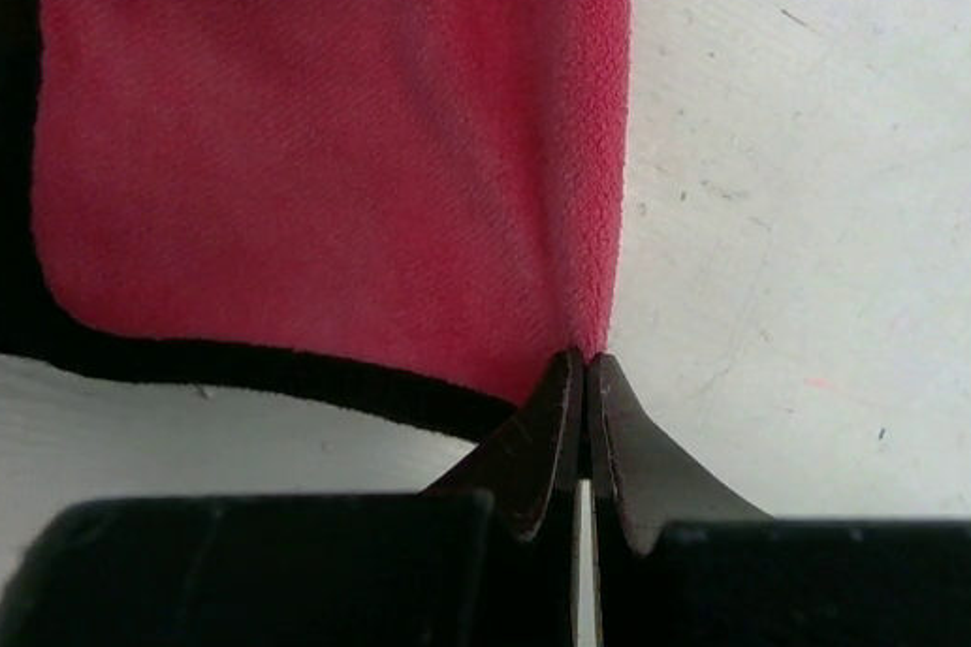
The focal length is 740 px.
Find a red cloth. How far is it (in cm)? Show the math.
Pixel: (334, 102)
Endpoints: (40, 110), (625, 110)
Apparent span = 625 - 40 = 585 px
Physical span ≈ 12.2 cm
Distance from the camera = focal length · physical span / apparent span = 740 · 12.2 / 585 = 15.4 cm
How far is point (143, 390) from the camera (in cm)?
17.0
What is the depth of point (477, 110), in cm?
16.0
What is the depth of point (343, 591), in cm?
3.2
